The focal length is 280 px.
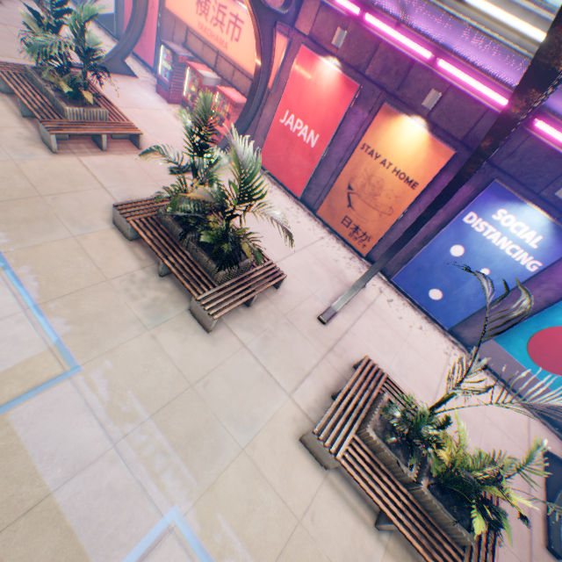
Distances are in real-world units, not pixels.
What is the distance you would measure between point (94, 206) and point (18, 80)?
522 centimetres

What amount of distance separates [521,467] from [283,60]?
1261 cm

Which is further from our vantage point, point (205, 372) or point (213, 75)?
point (213, 75)

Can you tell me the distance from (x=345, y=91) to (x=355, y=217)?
4.06 meters

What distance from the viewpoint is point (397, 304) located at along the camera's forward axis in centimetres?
1020

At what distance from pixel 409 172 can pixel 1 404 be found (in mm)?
10841

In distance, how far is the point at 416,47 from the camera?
691cm

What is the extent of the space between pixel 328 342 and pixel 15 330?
6616mm

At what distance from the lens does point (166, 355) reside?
570 centimetres

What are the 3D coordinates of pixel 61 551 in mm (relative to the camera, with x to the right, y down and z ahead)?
(-2815, 3455, 3596)

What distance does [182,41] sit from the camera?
12.5 meters

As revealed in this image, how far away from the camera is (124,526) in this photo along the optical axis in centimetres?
396

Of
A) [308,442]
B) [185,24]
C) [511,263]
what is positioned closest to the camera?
[308,442]

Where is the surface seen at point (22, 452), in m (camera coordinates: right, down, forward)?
(-3.69, 2.45, 4.01)

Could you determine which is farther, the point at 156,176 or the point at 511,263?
the point at 156,176

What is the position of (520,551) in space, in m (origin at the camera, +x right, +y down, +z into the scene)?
(5.20, 5.87, 6.11)

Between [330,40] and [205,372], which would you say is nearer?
[205,372]

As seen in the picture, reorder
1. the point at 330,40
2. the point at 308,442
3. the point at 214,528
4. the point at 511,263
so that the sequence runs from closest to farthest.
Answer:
the point at 214,528 < the point at 308,442 < the point at 511,263 < the point at 330,40

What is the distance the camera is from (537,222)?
7.45 meters

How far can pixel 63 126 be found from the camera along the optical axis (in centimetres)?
796

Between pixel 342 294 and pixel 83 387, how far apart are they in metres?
6.70

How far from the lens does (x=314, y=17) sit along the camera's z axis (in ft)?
29.4

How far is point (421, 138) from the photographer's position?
832 cm
